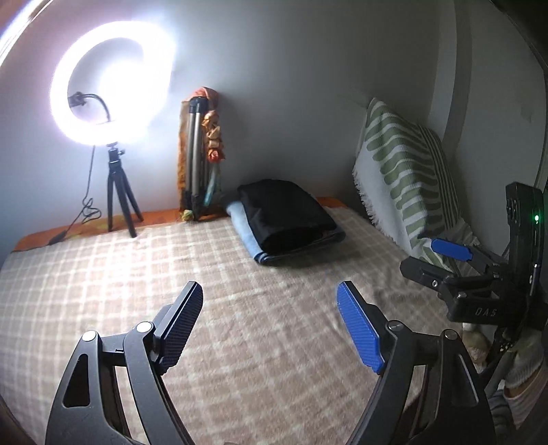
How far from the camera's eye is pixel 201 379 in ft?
0.680

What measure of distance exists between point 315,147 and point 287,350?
1.847 feet

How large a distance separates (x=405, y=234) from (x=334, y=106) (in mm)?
454

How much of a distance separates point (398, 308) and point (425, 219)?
312 millimetres

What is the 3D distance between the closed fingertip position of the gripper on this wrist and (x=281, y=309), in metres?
0.218

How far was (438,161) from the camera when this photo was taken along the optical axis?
678 millimetres

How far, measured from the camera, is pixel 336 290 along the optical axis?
37.5cm

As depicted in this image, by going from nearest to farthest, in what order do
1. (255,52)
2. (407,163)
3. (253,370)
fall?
(253,370) → (255,52) → (407,163)

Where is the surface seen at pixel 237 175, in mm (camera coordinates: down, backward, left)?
(-145, -562, 90)

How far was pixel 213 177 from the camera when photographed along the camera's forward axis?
47.1 centimetres

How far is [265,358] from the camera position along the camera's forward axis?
9.83 inches

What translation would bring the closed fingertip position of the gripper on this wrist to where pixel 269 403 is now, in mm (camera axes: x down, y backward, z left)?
(181, -64, 0)

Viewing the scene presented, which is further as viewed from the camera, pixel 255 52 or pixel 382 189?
pixel 382 189

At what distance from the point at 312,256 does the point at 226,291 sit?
0.669 feet

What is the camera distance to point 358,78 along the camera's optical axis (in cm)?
51.8

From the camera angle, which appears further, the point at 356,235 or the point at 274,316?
the point at 356,235

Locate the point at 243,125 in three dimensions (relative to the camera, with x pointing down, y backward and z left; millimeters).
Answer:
(-260, -490, 67)

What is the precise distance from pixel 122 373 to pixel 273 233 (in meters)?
0.340

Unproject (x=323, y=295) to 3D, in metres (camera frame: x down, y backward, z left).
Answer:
(0.122, -0.360, -0.097)

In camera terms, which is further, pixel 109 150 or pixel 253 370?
pixel 109 150

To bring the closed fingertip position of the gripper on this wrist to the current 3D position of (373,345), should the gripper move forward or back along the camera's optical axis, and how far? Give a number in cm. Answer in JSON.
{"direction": "back", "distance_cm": 7.1}

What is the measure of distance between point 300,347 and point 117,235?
17.69 inches

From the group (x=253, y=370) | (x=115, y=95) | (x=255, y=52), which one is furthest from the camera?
(x=255, y=52)

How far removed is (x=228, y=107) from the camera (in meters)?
0.445

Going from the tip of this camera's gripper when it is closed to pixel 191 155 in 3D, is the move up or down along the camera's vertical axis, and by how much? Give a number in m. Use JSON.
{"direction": "up", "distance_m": 0.202}

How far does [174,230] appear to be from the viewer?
17.83 inches

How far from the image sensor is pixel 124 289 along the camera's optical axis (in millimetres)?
293
